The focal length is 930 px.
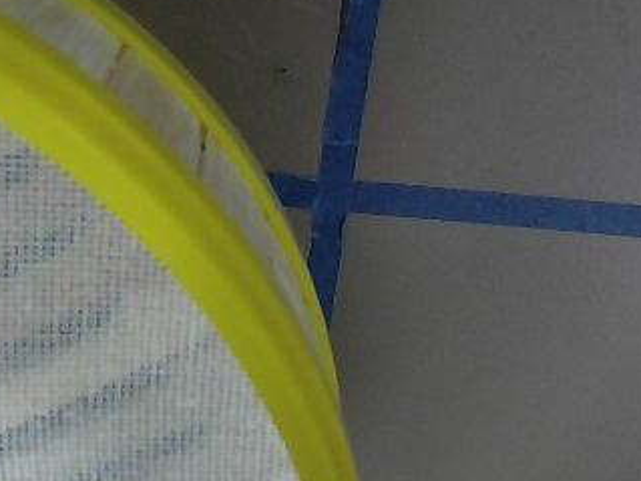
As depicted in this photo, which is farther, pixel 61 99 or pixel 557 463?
pixel 557 463

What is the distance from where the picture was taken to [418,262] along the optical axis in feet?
0.898

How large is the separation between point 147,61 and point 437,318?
0.557 ft

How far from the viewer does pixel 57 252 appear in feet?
0.473

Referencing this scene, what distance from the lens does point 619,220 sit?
27.4 cm

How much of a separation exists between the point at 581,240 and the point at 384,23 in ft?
0.290

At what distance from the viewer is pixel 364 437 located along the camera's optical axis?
297 mm

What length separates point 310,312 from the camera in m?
0.144

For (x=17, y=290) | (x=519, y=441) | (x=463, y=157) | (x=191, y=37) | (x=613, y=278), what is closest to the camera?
(x=17, y=290)

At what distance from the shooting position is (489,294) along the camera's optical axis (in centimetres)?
28.0

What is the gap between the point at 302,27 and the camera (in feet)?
0.796

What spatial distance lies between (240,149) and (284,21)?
0.103 metres

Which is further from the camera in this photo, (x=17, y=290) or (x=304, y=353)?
(x=17, y=290)

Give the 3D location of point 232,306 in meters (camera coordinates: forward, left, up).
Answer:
(0.112, 0.011, -0.008)

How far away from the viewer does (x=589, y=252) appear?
278 millimetres

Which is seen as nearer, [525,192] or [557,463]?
[525,192]

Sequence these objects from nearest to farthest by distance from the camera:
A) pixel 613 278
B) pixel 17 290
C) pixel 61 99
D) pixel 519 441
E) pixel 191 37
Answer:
pixel 61 99 → pixel 17 290 → pixel 191 37 → pixel 613 278 → pixel 519 441

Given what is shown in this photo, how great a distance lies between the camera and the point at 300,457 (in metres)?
0.122

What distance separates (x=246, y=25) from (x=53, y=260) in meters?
0.115

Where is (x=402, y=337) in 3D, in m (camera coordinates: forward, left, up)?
(0.283, -0.025, -0.029)

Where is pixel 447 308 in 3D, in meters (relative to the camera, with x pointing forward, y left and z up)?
(0.281, -0.038, -0.020)

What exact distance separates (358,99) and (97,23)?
13.1cm
